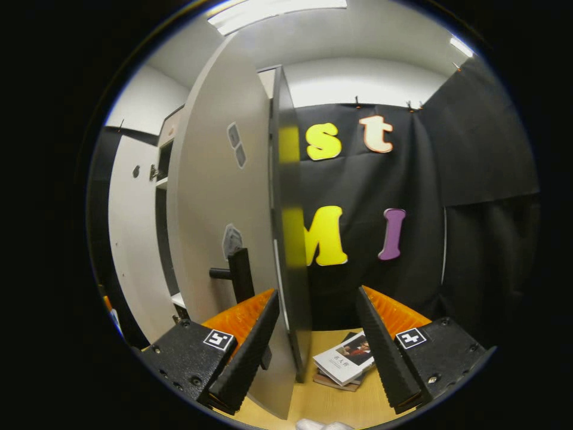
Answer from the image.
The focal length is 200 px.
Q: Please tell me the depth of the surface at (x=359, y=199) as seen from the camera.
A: 815mm
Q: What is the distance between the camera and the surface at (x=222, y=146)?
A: 208mm
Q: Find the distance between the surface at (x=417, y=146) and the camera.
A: 773mm
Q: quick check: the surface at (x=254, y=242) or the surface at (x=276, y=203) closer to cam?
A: the surface at (x=254, y=242)
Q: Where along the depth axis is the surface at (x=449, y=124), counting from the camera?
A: 554mm
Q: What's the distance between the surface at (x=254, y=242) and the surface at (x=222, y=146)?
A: 163mm
